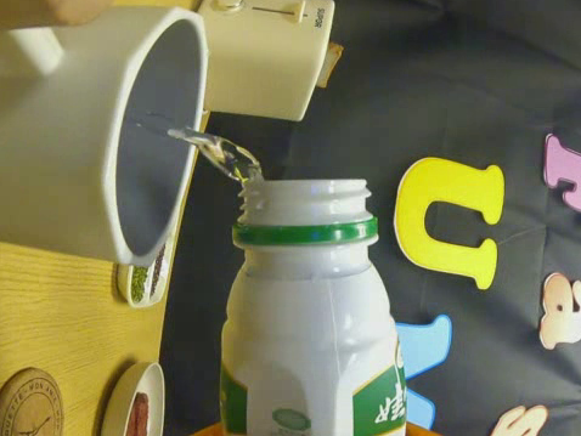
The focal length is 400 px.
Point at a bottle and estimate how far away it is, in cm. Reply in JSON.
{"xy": [314, 409], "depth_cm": 9.5}
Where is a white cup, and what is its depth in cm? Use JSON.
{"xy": [0, 152], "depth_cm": 7.8}
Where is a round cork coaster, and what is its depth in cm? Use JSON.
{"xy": [27, 407], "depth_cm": 20.4}
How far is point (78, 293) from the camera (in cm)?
30.3
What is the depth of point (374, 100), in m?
0.928
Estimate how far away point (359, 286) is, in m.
0.101
